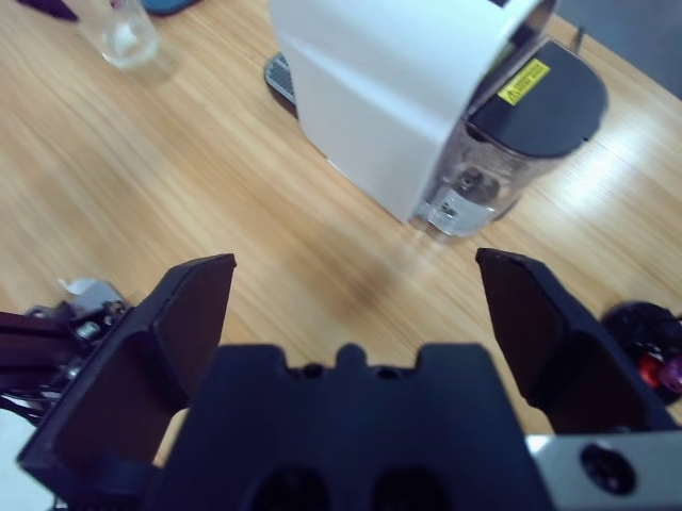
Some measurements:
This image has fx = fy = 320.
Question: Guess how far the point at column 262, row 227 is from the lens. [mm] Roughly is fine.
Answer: 362mm

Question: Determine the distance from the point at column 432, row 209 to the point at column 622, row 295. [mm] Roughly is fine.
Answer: 242mm

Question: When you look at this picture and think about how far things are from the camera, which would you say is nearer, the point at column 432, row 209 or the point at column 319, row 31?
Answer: the point at column 319, row 31

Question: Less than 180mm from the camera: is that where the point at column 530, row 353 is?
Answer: yes

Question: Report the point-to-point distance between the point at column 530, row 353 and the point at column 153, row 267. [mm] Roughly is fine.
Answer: 370mm

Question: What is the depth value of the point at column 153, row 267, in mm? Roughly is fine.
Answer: 345mm

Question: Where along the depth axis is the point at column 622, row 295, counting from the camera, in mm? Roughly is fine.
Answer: 348mm

